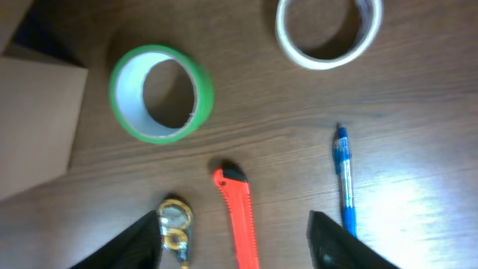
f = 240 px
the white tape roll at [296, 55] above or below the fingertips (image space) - above
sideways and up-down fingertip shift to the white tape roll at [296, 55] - right 54 millimetres, up 44 millimetres
